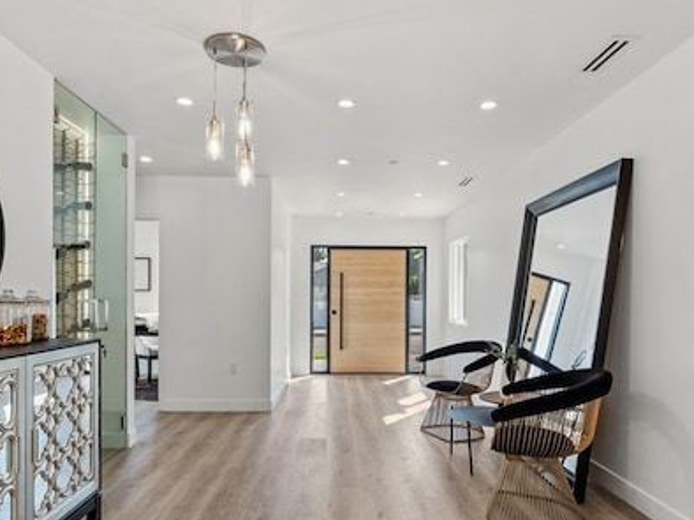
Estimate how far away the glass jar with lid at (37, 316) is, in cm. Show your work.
Endpoints: (33, 290), (42, 341)
Real size: about 25.9 cm
Size in pixels = sqrt((42 - 33)^2 + (341 - 290)^2) = 52 px
Focal length: about 500 px
Depth = focal length * real size / size in pixels = 500 * 25.9 / 52 = 249.0 cm
